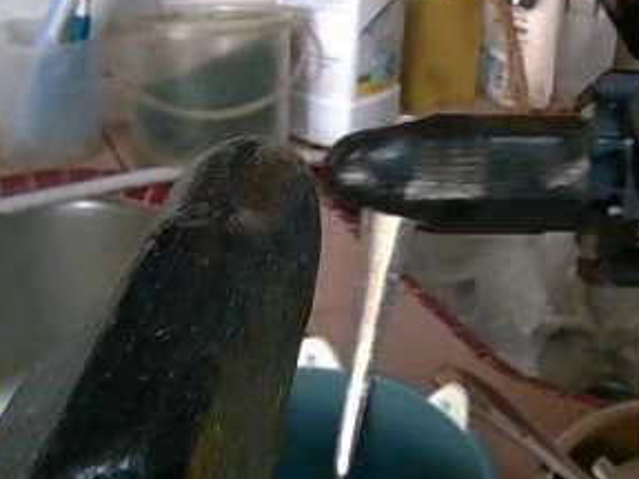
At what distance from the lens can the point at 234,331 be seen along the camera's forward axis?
0.070 metres

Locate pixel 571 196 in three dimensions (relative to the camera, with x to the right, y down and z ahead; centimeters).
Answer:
(6.6, -1.1, 22.7)

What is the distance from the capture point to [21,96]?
548 millimetres

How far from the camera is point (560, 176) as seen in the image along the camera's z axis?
8.93 inches

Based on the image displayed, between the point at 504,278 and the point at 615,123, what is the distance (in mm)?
443

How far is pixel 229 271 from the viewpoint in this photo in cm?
7.4

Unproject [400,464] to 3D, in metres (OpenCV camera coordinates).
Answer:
(0.022, 0.058, 0.241)

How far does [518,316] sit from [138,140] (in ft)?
0.962

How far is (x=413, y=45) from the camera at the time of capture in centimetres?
68.4

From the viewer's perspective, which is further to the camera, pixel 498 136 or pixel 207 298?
pixel 498 136

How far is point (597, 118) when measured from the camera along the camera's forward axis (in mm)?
229

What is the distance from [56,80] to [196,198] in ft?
1.614

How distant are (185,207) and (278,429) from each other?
0.87 inches

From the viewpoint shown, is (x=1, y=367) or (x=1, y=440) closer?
(x=1, y=440)

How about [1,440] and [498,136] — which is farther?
[498,136]

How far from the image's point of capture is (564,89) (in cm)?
73.1

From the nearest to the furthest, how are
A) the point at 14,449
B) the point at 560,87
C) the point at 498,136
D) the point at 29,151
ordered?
the point at 14,449
the point at 498,136
the point at 29,151
the point at 560,87

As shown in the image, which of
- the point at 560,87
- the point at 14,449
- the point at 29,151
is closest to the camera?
the point at 14,449

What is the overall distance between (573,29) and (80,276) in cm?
42.4

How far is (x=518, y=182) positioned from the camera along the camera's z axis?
0.228 metres

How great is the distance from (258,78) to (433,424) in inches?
14.09

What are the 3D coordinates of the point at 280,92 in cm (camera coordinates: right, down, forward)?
(-2.4, -9.5, 57.1)

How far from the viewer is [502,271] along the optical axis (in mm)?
663
